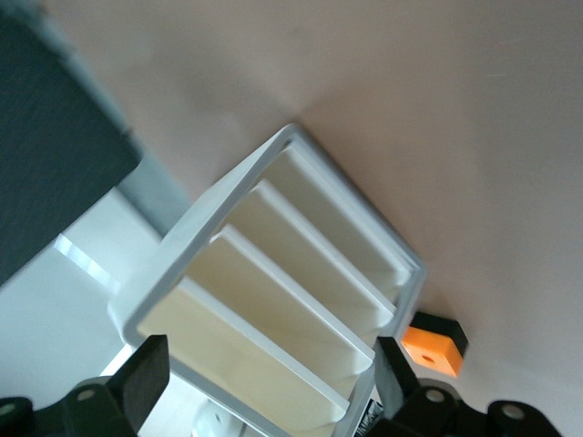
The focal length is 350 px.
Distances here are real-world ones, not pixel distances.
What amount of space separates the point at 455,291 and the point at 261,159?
336 millimetres

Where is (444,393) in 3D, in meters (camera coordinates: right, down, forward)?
(0.044, 0.051, 0.103)

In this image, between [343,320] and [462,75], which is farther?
[343,320]

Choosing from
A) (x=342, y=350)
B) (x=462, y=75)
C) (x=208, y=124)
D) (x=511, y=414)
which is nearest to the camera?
(x=511, y=414)

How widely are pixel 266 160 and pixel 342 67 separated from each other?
0.412 ft

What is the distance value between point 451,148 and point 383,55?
0.11 metres

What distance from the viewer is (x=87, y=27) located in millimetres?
531

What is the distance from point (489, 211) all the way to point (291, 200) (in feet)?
0.71

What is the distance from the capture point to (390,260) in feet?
1.62

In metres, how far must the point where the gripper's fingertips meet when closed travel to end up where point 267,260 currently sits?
0.22

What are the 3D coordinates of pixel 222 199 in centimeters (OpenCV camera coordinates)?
(-7.6, -2.4, 37.4)

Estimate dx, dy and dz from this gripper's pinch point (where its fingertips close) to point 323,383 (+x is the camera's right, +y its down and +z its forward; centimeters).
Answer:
(4.4, 12.3, 23.8)

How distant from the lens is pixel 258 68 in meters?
0.40

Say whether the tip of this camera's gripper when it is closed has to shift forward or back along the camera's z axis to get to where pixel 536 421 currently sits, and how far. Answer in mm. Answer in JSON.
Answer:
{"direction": "back", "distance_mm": 73}

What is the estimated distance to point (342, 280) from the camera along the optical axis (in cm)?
45.3

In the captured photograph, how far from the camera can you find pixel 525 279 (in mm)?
406

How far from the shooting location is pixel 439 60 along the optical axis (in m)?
0.28

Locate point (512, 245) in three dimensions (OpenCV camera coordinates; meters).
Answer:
(0.235, 0.025, 0.377)

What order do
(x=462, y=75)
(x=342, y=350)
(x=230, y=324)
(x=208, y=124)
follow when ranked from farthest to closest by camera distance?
(x=208, y=124), (x=342, y=350), (x=230, y=324), (x=462, y=75)

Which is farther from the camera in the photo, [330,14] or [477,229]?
[477,229]

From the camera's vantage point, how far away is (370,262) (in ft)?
1.61

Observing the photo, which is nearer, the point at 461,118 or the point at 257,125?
the point at 461,118

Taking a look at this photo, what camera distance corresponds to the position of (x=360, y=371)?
1.437 feet

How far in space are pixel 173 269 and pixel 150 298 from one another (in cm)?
3.1

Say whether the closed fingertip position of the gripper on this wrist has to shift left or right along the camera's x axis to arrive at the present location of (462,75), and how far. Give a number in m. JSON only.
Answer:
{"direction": "right", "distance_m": 0.142}

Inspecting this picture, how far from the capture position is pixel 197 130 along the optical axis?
57.6 cm

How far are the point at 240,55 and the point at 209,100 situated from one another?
0.12 meters
